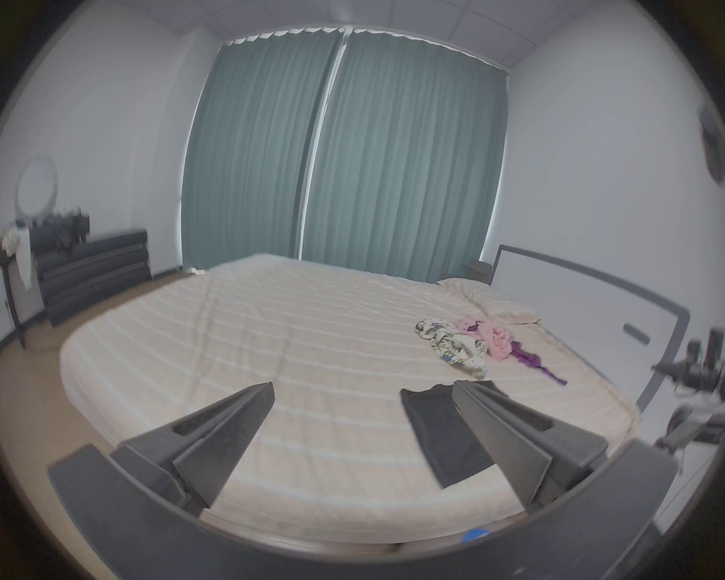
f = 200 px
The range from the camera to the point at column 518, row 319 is 96 cm.
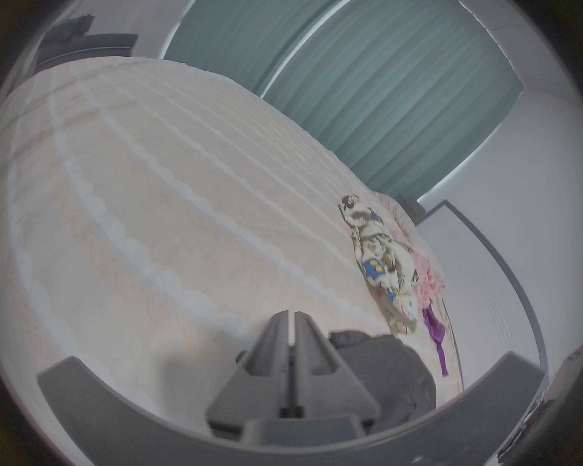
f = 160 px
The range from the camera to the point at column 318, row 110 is 113 cm.
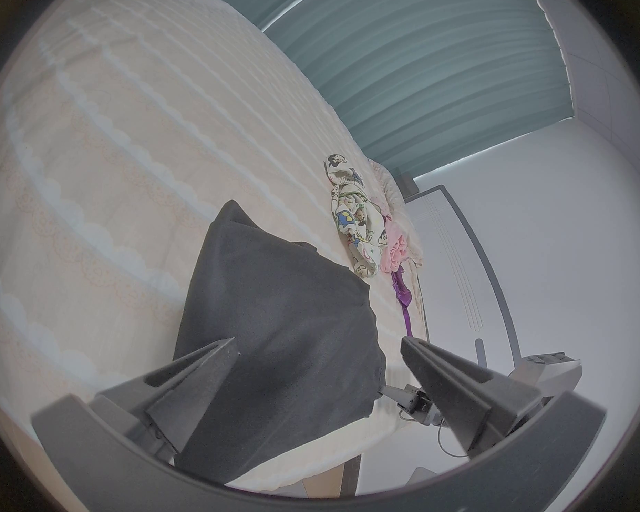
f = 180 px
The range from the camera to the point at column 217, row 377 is 7 cm.
